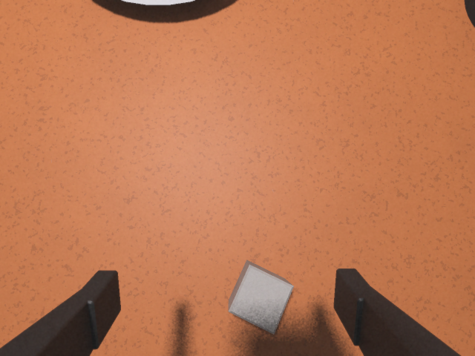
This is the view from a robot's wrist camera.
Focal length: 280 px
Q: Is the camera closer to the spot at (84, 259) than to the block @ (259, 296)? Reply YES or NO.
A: NO
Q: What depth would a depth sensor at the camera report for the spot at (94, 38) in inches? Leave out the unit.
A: 8.8
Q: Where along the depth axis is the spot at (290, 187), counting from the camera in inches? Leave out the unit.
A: 8.1
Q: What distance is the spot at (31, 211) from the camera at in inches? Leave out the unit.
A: 7.8
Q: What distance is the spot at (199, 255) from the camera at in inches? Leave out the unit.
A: 7.7
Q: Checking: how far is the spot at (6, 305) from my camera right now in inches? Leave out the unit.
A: 7.3
